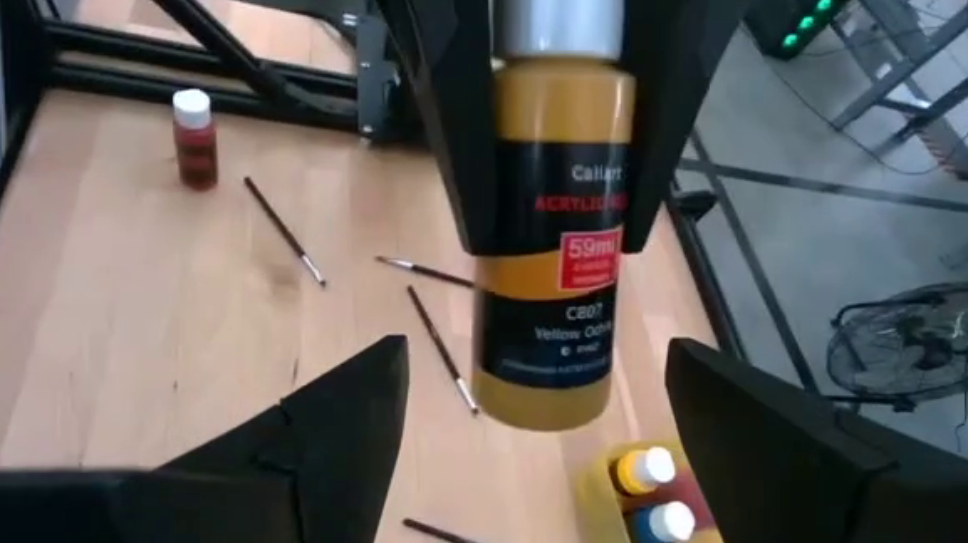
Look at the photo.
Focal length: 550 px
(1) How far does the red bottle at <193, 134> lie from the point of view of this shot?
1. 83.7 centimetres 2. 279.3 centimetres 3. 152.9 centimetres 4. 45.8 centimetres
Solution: 4.
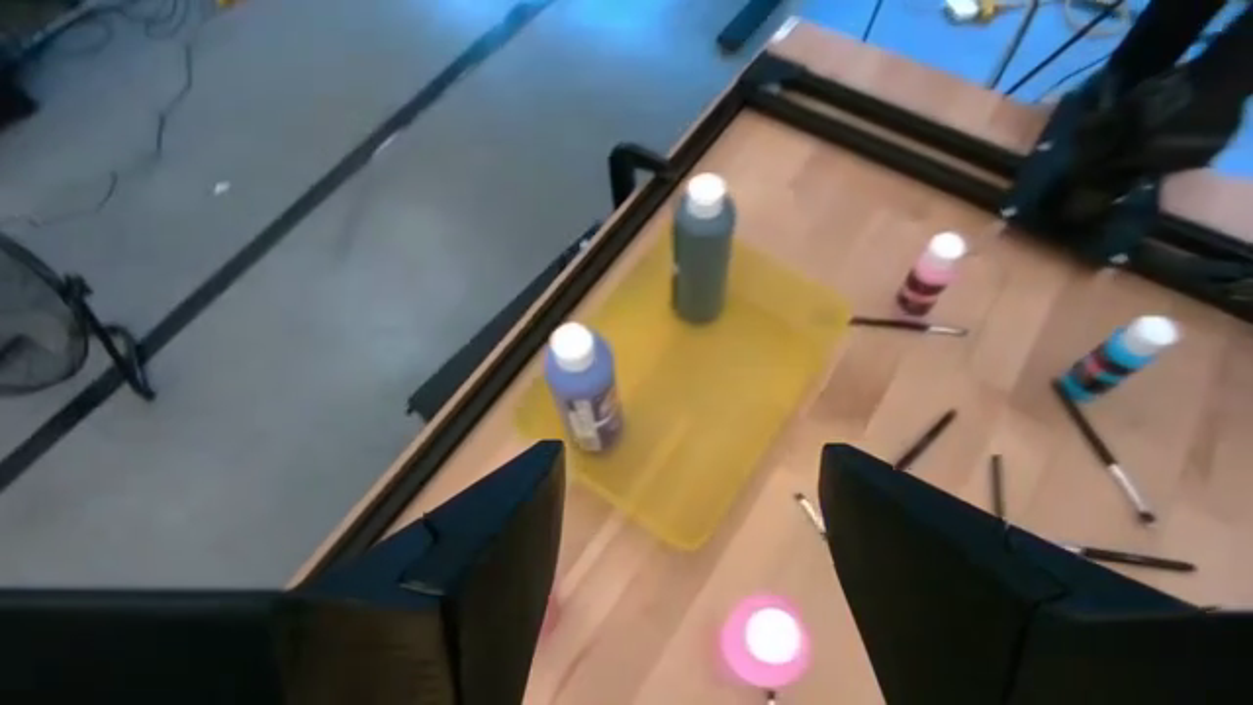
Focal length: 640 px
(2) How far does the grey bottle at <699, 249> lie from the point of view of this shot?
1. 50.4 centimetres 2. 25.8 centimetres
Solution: 1.
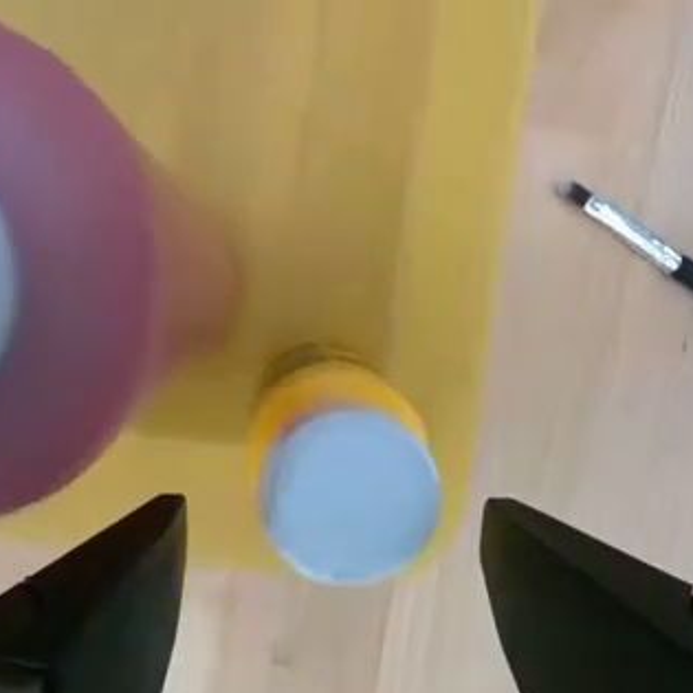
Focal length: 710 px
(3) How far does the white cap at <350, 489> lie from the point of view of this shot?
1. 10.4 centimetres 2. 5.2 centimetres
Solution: 1.
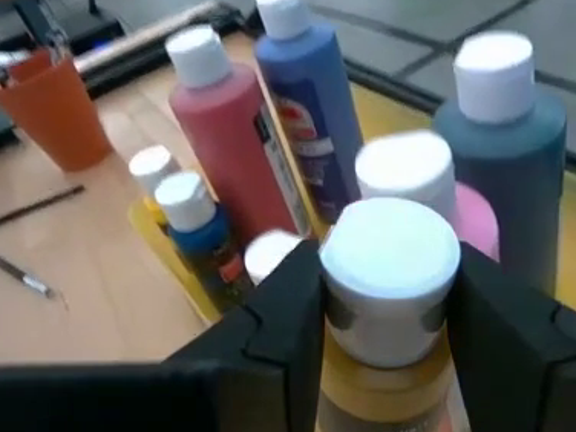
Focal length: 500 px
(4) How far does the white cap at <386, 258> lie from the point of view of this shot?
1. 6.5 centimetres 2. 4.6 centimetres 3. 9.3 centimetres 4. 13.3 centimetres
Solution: 3.
